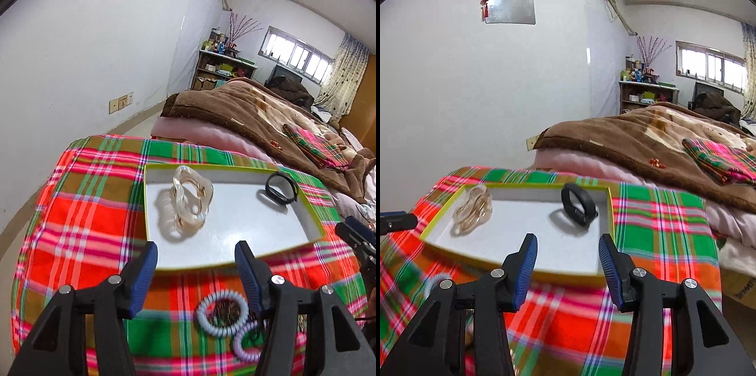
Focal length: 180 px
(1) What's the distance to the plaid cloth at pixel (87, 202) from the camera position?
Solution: About 8.4 inches from the camera.
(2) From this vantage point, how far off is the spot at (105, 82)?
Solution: Its depth is about 32.6 inches.
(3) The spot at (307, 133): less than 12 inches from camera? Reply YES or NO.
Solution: NO.
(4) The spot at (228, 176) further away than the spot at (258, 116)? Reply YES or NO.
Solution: NO.
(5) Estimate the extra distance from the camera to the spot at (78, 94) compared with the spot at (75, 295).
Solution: Around 24.8 inches deeper.
